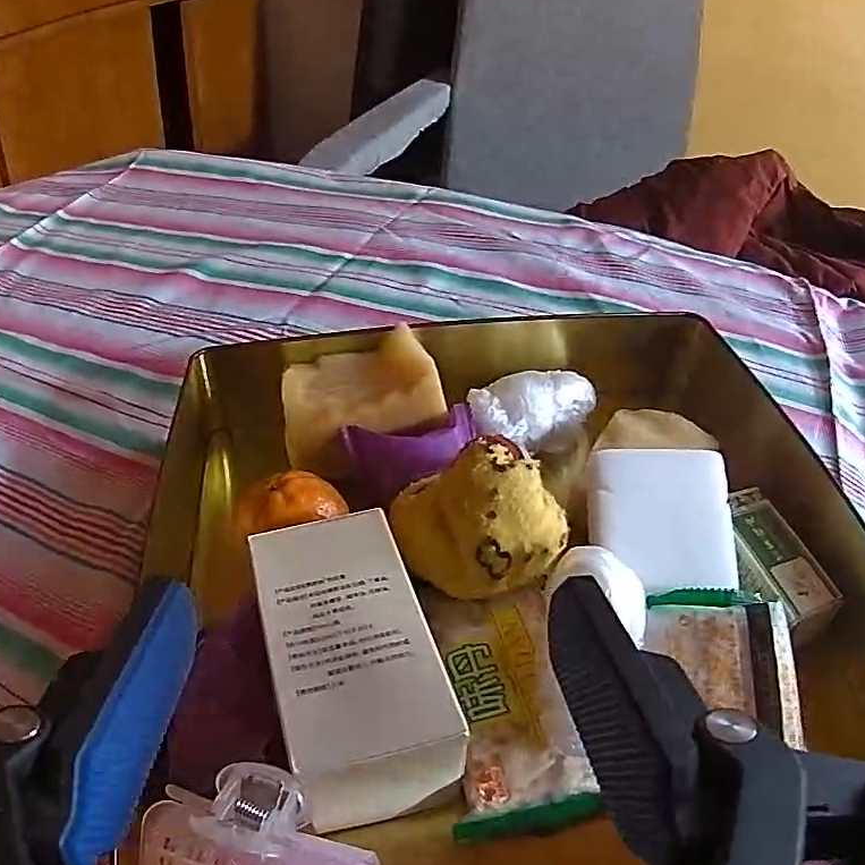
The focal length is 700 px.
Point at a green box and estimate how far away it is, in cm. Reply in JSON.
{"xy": [781, 559], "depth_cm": 24.4}
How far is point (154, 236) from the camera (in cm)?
57.8
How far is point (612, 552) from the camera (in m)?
0.238
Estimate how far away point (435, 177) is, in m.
1.118
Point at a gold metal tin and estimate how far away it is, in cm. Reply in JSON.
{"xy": [819, 468], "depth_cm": 25.6}
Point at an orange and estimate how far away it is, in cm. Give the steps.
Location: (289, 500)
Edges: (236, 510), (335, 488)
Span in pixels = √((335 - 236)² + (510 - 488)²) = 101 px
True span ≈ 4.0 cm
Depth = focal length × true span / span in pixels = 700 × 4.0 / 101 = 27.7 cm
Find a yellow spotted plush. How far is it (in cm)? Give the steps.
Location: (476, 522)
Edges: (448, 465), (513, 592)
Span in pixels = √((513 - 448)² + (592 - 465)²) = 143 px
True span ≈ 5.1 cm
Depth = focal length × true span / span in pixels = 700 × 5.1 / 143 = 25.0 cm
